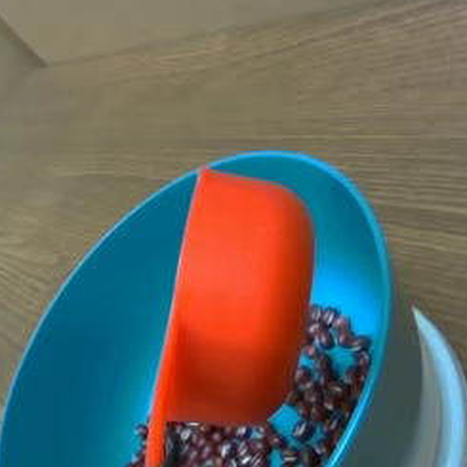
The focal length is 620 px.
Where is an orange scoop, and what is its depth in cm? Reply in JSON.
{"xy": [241, 298], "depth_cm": 12.7}
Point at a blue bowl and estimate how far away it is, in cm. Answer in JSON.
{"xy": [84, 380], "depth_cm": 28.3}
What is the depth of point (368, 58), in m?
0.403
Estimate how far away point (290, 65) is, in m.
0.461
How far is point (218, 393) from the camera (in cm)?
13.4
